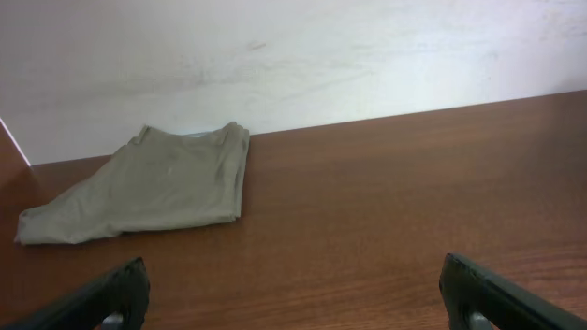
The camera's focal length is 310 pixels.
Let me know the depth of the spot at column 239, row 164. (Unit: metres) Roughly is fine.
0.48 m
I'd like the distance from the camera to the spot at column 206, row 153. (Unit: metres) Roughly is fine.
0.51 m
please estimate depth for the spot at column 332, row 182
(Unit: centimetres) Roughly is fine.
44 cm
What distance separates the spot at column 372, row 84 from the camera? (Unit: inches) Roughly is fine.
23 in
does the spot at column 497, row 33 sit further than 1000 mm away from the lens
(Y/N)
N
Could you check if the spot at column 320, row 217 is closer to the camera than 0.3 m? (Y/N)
N
